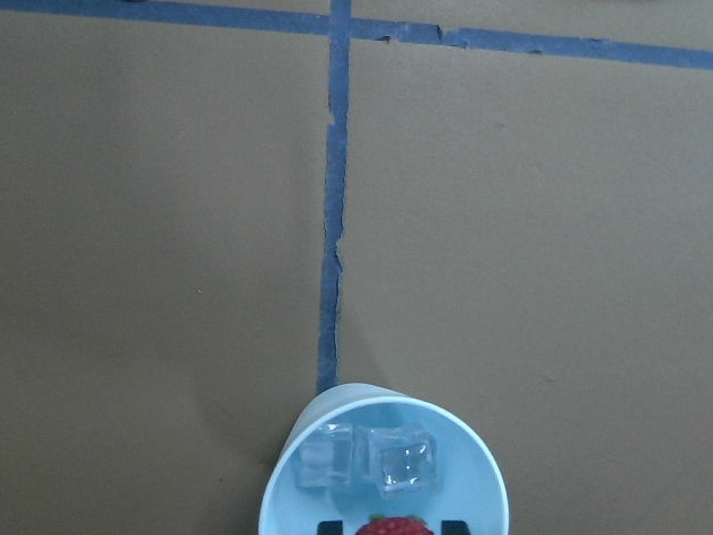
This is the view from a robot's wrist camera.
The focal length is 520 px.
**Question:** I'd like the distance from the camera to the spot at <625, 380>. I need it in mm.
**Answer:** 259 mm

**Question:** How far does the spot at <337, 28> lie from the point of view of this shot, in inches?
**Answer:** 9.7 in

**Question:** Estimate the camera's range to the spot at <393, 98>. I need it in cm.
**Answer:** 25.0 cm

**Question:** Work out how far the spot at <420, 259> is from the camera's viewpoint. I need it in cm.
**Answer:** 24.8 cm

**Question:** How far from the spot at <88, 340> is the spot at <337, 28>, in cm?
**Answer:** 18.1 cm

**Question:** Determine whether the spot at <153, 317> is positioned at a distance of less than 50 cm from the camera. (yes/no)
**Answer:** yes

